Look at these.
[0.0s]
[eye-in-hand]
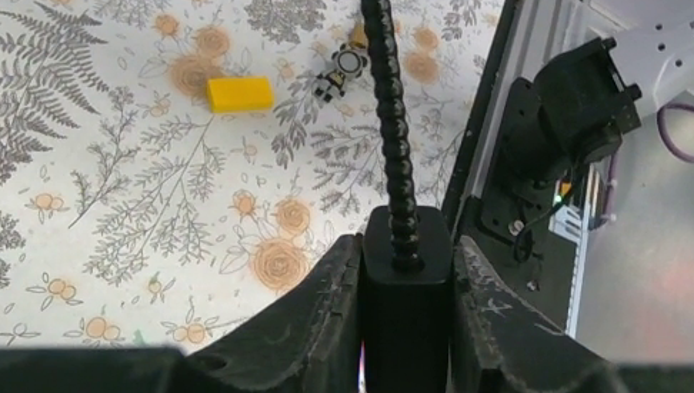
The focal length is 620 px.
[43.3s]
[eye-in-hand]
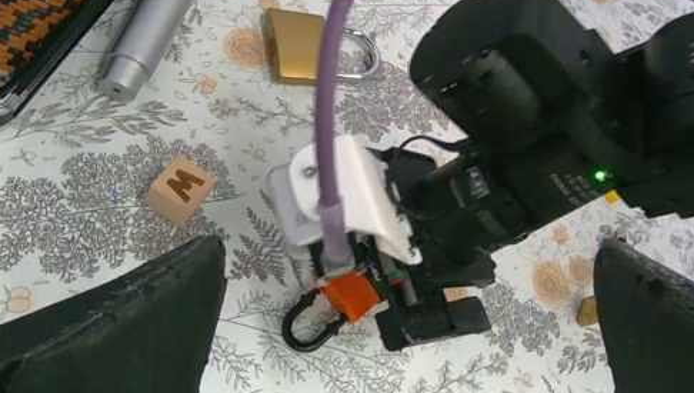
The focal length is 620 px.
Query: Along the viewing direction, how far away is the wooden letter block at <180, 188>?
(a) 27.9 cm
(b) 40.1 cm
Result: b
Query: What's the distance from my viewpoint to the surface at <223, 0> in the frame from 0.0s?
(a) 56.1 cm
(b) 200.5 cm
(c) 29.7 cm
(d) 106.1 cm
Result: a
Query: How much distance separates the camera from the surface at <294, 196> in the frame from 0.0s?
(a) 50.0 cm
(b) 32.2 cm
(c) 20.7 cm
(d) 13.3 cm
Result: a
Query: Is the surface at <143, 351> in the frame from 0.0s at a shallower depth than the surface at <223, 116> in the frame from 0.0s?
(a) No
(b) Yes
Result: b
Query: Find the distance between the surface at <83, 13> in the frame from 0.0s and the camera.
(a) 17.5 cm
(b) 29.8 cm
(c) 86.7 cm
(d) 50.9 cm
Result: d
